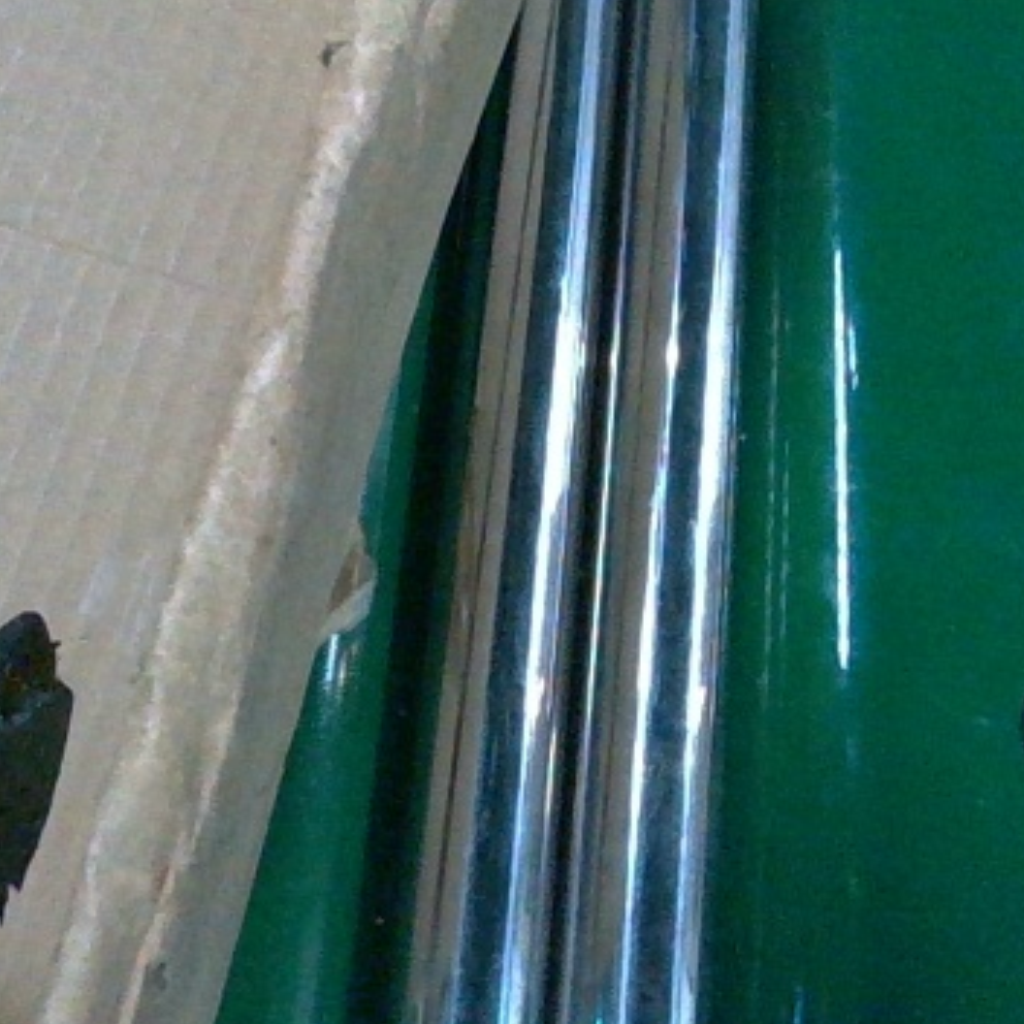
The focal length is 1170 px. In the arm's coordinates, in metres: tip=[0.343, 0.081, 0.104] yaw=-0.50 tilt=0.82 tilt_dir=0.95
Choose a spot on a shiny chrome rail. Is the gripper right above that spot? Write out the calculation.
Shiny chrome rail: pixel (635, 402)
Spot straight below the gripper: (390, 701)
Offset right in the image: about 0.059 m
Offset up in the image: about 0.072 m
Image right, in the arm's axes = (cos(yaw), sin(yaw)) = (cos(-0.50), sin(-0.50)) = (0.878, -0.479)
Image up, in the arm's axes = (-sin(yaw), cos(yaw)) = (0.479, 0.878)
Move = offset right * image right + offset up * image up = 0.059 * (0.878, -0.479) + 0.072 * (0.479, 0.878) = (0.086, 0.035) m
Goal = tip + move = (0.343, 0.081) + (0.086, 0.035) = (0.429, 0.116) m
Length of the move = sqrt(0.086^2 + 0.035^2) = 0.093 m
Lined up (within 0.02 m)? 0.093 >= 0.02, so no
